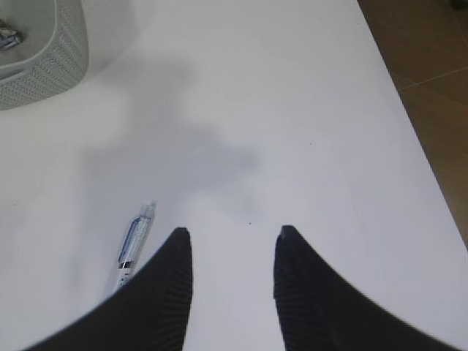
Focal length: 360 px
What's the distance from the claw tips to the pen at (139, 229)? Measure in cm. approx. 24.6cm
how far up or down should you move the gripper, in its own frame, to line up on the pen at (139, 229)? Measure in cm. 12.9cm down
